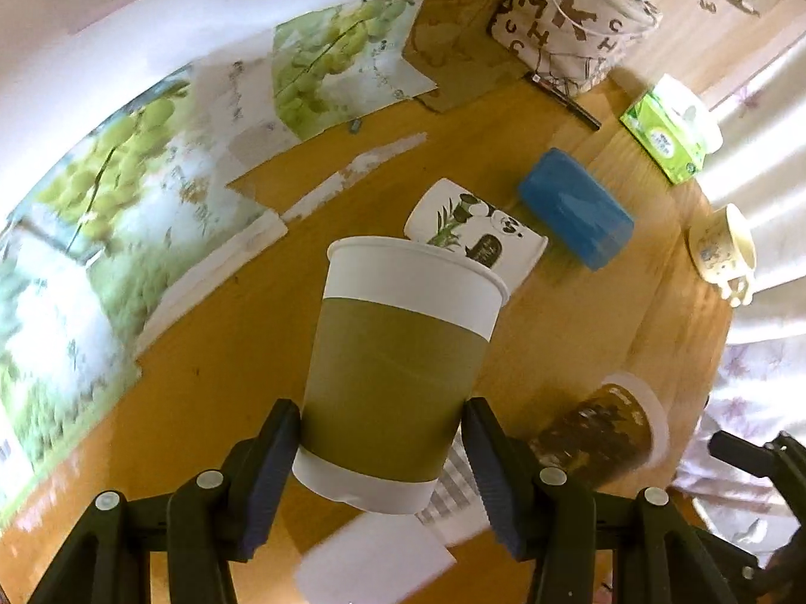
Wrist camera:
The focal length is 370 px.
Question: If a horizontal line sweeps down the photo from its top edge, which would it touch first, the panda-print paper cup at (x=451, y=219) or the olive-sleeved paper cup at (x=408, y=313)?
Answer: the panda-print paper cup

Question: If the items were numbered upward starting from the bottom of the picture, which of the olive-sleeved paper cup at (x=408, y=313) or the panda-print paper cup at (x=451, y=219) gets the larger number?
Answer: the panda-print paper cup

